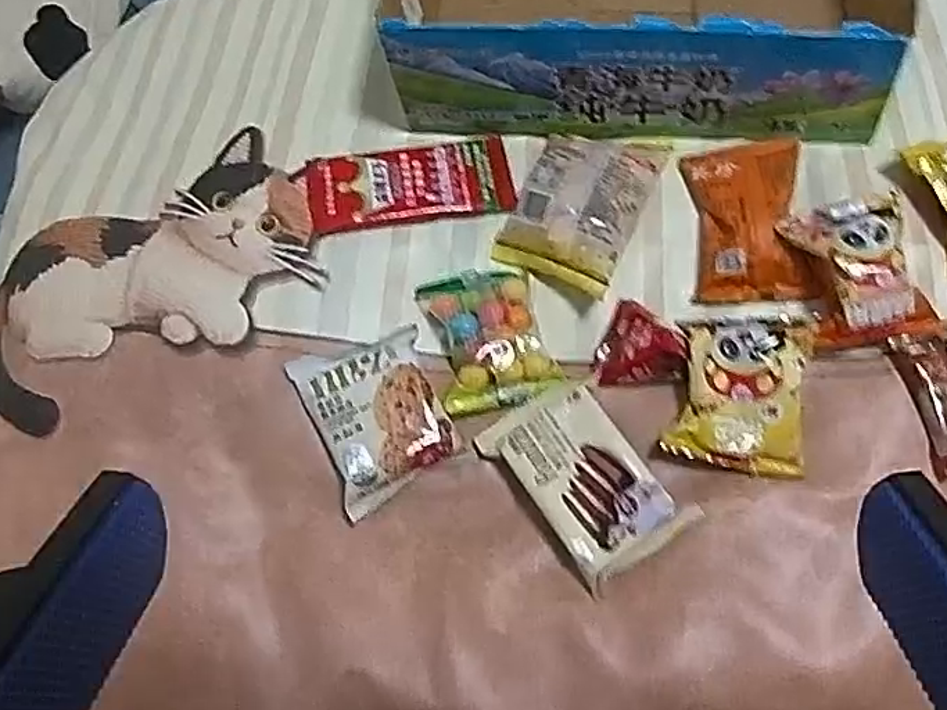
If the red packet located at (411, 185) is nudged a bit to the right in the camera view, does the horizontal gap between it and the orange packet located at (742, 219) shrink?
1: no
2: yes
2

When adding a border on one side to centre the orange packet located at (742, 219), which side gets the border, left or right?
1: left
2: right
2

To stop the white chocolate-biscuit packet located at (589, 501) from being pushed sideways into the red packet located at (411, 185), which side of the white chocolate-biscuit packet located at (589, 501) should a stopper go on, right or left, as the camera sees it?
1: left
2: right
1

